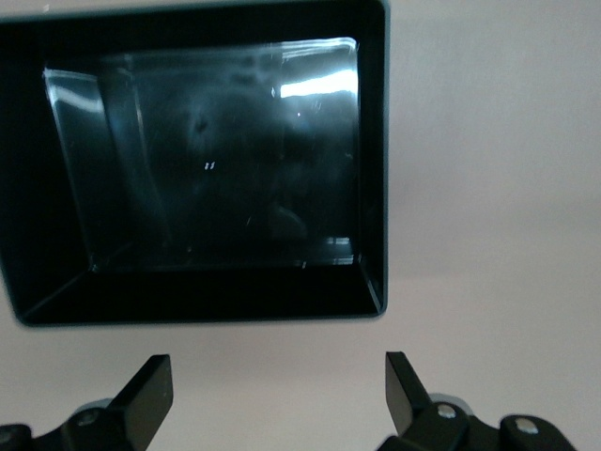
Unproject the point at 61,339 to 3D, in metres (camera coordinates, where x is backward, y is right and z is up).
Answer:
(-0.442, -0.297, -0.138)

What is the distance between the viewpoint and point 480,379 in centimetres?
43.7

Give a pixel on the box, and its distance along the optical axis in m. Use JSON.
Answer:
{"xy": [207, 169], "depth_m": 0.376}

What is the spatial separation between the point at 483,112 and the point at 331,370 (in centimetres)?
33.1

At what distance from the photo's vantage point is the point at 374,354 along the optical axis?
17.03 inches

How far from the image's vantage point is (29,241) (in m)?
0.34

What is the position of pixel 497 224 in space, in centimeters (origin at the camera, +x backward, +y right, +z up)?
(-38.1, 20.5, 0.3)

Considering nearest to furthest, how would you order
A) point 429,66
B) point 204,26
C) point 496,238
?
point 204,26 → point 429,66 → point 496,238

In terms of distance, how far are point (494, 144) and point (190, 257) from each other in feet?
1.12

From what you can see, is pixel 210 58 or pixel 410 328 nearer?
pixel 210 58

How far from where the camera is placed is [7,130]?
31.9 centimetres

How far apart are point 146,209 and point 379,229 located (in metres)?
0.25

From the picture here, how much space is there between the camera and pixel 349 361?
43.6 cm

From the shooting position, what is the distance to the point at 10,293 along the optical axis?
1.054ft

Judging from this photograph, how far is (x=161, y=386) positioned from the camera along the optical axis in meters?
0.14

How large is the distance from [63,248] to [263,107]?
0.833 feet

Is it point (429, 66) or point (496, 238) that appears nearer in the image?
point (429, 66)

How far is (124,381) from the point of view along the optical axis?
456mm
